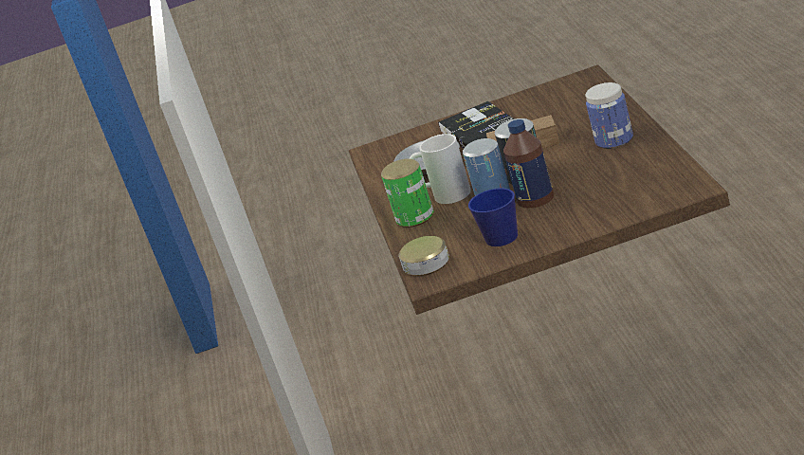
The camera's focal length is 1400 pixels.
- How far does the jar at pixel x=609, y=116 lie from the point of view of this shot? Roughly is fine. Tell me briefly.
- Looks like 262 cm.
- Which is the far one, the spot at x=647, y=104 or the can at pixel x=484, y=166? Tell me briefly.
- The farther one is the spot at x=647, y=104.
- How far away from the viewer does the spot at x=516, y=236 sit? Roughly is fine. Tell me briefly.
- About 246 cm from the camera.
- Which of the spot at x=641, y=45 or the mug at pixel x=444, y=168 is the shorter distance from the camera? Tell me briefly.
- That would be the mug at pixel x=444, y=168.
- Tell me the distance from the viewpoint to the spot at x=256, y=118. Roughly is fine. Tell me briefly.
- Approximately 524 cm.
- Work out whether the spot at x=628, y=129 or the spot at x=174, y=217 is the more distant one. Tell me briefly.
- the spot at x=174, y=217
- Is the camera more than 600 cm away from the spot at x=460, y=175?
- No
